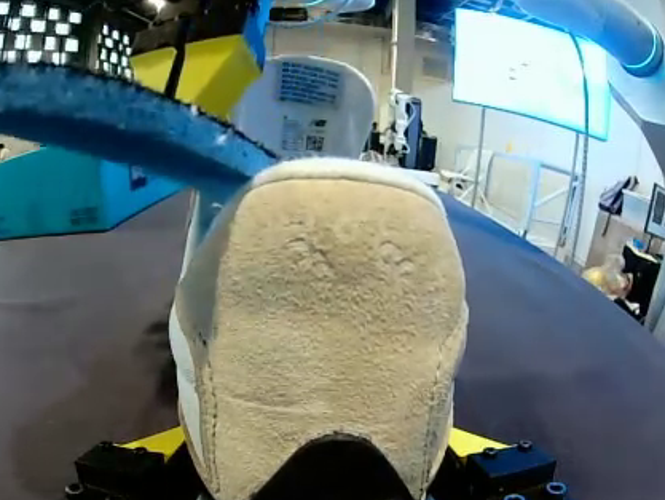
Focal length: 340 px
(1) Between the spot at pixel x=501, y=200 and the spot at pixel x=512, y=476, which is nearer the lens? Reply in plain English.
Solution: In the comparison between the spot at pixel x=512, y=476 and the spot at pixel x=501, y=200, the closer to the camera is the spot at pixel x=512, y=476.
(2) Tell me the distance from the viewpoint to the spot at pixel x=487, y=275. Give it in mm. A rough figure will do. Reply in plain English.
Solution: The camera sees the spot at pixel x=487, y=275 at a depth of 333 mm.
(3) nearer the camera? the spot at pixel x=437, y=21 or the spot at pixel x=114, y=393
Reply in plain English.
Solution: Of the two, the spot at pixel x=437, y=21 and the spot at pixel x=114, y=393, the one nearest the camera is the spot at pixel x=114, y=393.
